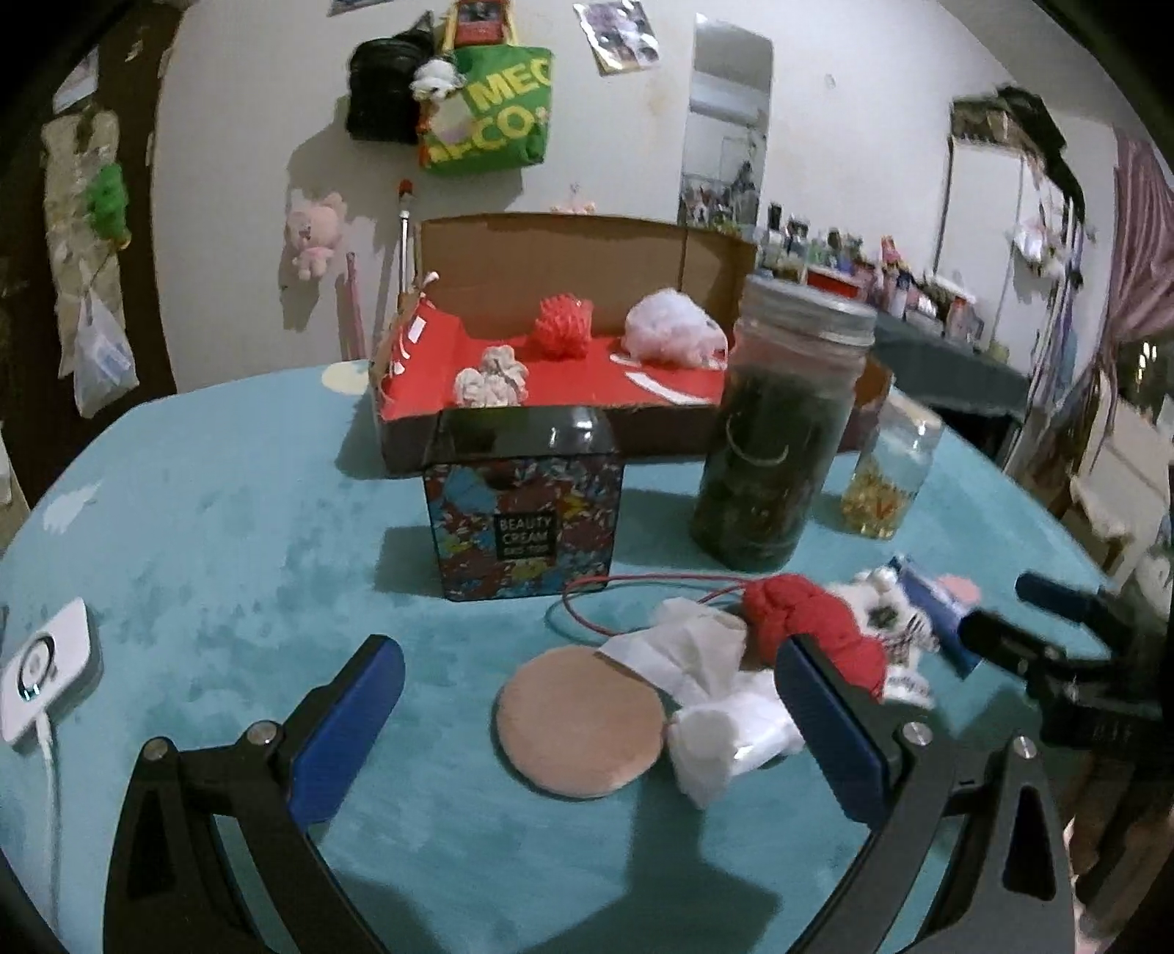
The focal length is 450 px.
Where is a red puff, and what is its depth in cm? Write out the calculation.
Pixel: (563, 327)
Opposite edges: (535, 318), (592, 337)
Size in the image = √((592 - 535)² + (337 - 318)²) = 60 px
Actual size ≈ 5.2 cm
Depth = focal length · actual size / size in the image = 450 · 5.2 / 60 = 39.0 cm
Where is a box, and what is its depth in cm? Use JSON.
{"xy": [588, 254], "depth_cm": 40.1}
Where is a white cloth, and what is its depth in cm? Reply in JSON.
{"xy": [705, 661], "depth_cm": 13.7}
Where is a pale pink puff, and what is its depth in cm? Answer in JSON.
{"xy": [676, 331], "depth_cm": 37.7}
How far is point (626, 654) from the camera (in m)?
0.137
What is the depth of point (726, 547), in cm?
19.4
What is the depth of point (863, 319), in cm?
12.6
